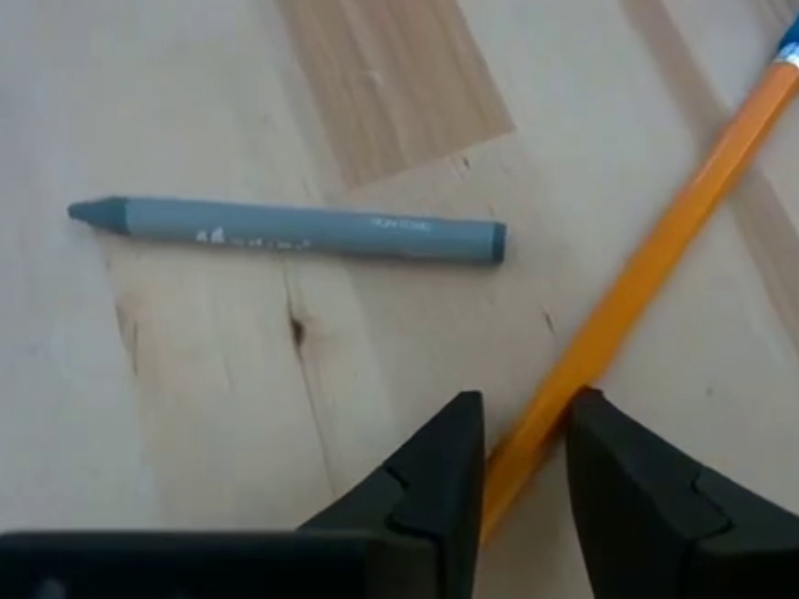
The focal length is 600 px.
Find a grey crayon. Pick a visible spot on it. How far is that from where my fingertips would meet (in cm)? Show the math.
Where the fingertips would meet: pixel (529, 423), depth: about 11.0 cm
Grey crayon: pixel (289, 230), depth: about 8.9 cm
Ahead = object depth - fingertip depth = 8.9 - 11.0 = -2.1 cm
Right of the fingertips: about -3.8 cm
Down from the fingertips: about -3.2 cm
Total distance = sqrt(ahead^2 + right^2 + down^2) = sqrt((-2.1)^2 + (-3.8)^2 + (-3.2)^2) = 5.4 cm
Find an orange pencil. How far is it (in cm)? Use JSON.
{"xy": [673, 221], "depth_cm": 9.1}
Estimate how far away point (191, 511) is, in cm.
8.6
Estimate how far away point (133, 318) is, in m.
0.090
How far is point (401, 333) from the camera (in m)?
0.090
